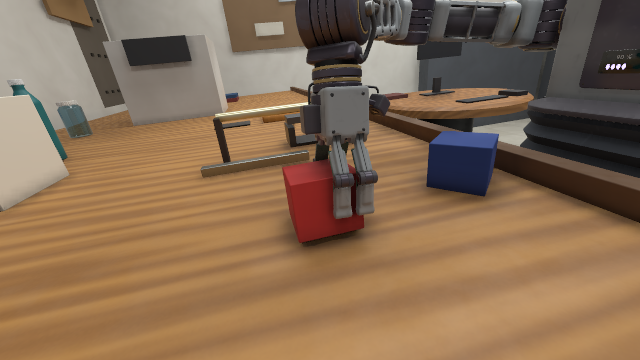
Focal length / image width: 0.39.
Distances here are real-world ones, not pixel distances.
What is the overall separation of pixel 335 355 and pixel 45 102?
270.9 cm

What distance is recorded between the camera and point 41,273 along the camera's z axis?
13.50 inches

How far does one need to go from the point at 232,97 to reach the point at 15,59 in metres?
1.379

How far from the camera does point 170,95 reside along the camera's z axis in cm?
155.9

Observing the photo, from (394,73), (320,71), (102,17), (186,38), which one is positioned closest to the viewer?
(320,71)

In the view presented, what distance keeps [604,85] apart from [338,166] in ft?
1.949

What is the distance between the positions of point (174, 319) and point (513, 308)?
1.032ft

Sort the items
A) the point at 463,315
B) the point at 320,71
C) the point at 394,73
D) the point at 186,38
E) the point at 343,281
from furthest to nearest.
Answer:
the point at 394,73 > the point at 186,38 > the point at 320,71 > the point at 343,281 > the point at 463,315

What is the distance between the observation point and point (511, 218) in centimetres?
35.5

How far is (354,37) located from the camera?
0.298 metres

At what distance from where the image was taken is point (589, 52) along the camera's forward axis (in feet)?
1.721

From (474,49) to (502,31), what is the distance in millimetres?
3909

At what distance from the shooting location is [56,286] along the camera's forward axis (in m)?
0.317

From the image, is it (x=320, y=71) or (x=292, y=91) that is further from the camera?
(x=292, y=91)

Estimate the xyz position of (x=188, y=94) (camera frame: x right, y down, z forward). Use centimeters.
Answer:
(-79.1, -51.4, 157.9)

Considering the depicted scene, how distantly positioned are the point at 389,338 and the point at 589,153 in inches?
20.52

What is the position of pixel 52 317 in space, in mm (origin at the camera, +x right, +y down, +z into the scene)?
(-278, 143, 273)

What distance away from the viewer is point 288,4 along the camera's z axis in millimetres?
3250

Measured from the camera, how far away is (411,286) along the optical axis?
0.265m

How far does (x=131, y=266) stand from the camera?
1.110 ft

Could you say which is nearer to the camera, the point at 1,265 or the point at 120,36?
the point at 1,265

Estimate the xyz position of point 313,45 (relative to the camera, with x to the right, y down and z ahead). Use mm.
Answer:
(-8, -165, 322)

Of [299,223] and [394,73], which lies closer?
[299,223]
